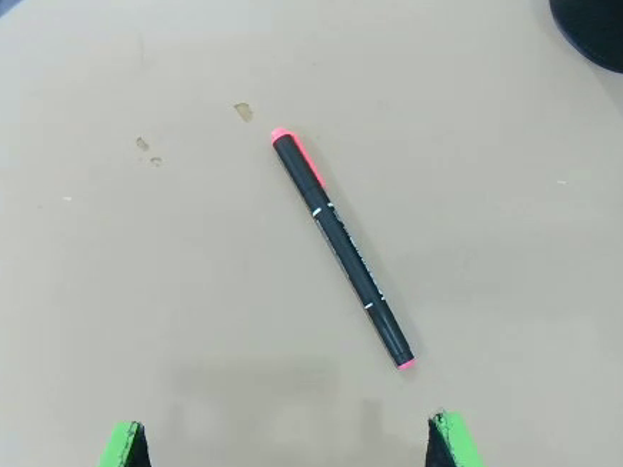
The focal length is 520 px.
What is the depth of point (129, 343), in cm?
26.2
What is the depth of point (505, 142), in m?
0.24
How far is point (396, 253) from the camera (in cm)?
24.7
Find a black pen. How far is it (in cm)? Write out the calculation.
Position in the image: (343, 246)
Edges: (278, 129), (410, 365)
Apparent size = √((410 − 278)² + (365 − 129)²) = 270 px
True size ≈ 13.6 cm
Distance = focal length × true size / apparent size = 520 × 13.6 / 270 = 26.2 cm
